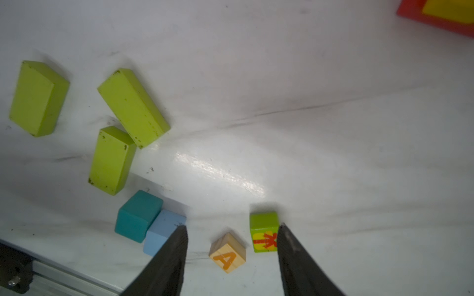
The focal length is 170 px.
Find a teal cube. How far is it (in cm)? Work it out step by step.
Location: (139, 212)
Endpoints: (122, 206), (151, 223)
Span in pixels = √((151 - 122)² + (223 - 206)²) = 34 px
Real span ≈ 3.2 cm
Distance from the camera = focal length · real span / span in pixels = 170 · 3.2 / 34 = 16.0 cm
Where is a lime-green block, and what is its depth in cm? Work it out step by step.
Location: (122, 91)
Endpoints: (117, 118), (149, 96)
Span in pixels = √((149 - 117)² + (118 - 96)²) = 39 px
Real span ≈ 3.3 cm
Distance from the camera = focal length · real span / span in pixels = 170 · 3.3 / 39 = 14.4 cm
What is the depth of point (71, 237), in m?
0.216
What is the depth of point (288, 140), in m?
0.151
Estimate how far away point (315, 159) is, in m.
0.154
